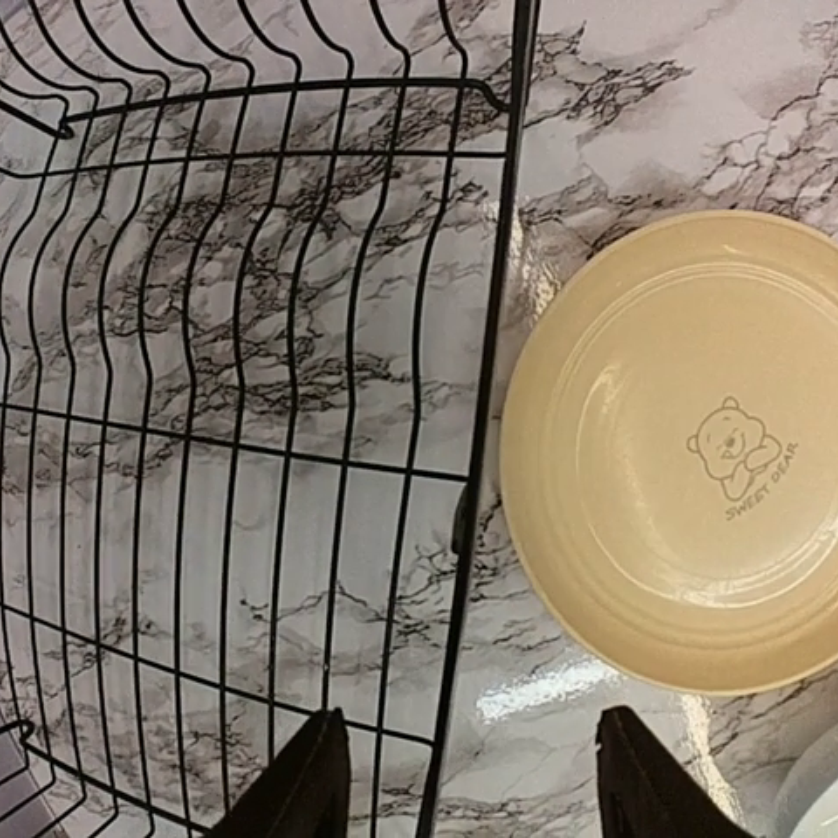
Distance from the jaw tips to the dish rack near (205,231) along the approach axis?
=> ~22.0cm
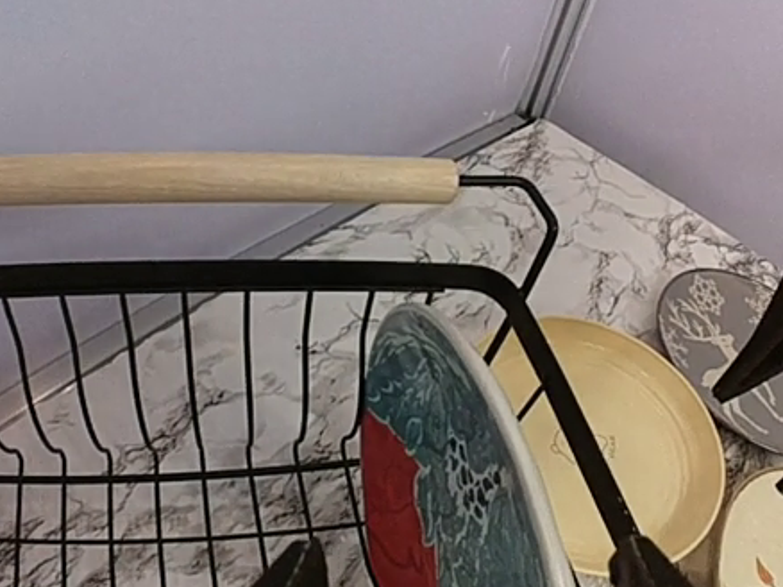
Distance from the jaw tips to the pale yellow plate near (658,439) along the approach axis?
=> ~25.6cm
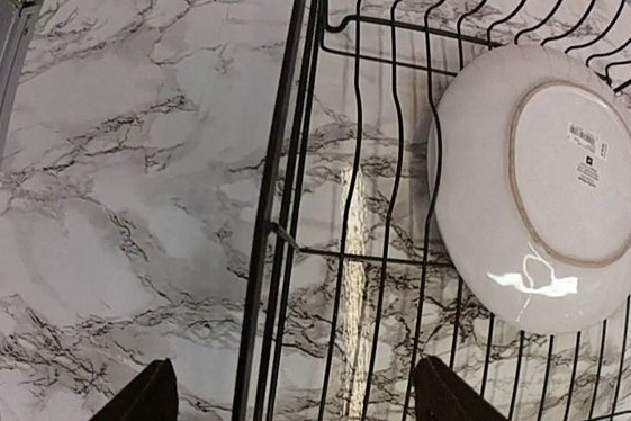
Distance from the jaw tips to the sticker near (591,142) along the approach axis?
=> ~13.5cm
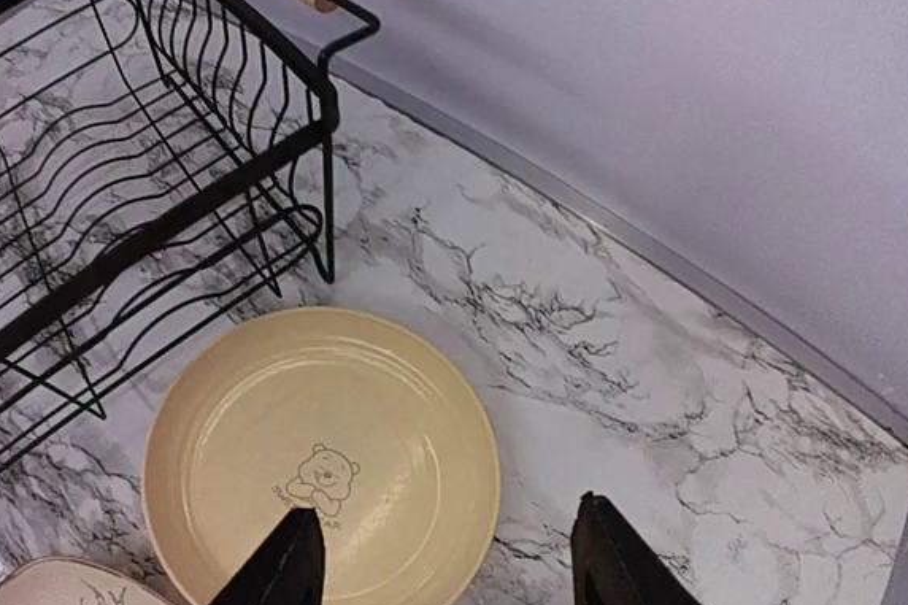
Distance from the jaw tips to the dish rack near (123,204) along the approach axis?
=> ~30.0cm
